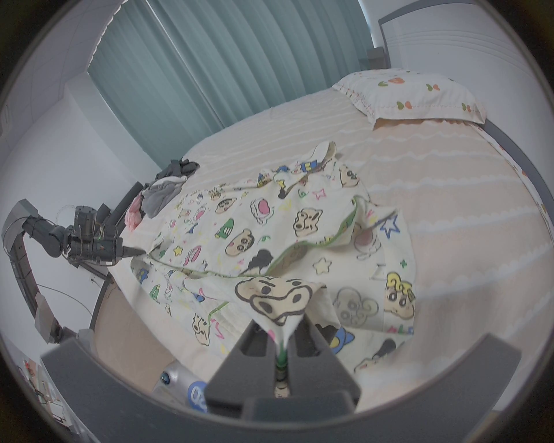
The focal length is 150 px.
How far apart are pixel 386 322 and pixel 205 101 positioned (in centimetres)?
196.9

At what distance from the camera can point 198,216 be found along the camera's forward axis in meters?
0.364

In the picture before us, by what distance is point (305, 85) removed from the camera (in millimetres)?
1026

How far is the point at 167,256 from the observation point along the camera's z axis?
0.297 meters

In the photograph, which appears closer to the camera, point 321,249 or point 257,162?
point 321,249

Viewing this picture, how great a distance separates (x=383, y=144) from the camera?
0.250m

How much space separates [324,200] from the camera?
210 mm

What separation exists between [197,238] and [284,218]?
203 mm

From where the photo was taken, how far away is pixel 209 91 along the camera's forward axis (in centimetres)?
114.0

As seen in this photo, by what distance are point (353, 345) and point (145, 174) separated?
3.086 metres

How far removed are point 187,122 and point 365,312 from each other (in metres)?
2.169

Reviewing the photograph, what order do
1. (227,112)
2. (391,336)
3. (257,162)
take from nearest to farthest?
(391,336) → (257,162) → (227,112)

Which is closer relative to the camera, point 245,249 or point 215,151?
point 245,249

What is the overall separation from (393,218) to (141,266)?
0.514m

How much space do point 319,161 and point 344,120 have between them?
0.269 m

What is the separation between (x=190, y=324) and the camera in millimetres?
177

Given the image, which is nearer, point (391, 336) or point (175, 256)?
point (391, 336)

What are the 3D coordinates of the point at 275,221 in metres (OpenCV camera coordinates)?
(-0.001, -0.001, 0.223)

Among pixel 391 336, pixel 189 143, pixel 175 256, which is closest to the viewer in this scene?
pixel 391 336

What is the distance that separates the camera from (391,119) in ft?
0.868

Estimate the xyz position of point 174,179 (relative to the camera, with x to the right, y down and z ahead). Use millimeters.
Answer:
(-478, -200, 602)

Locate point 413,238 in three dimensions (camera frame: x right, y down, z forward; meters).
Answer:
(0.161, 0.019, 0.138)

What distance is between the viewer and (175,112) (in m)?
1.317
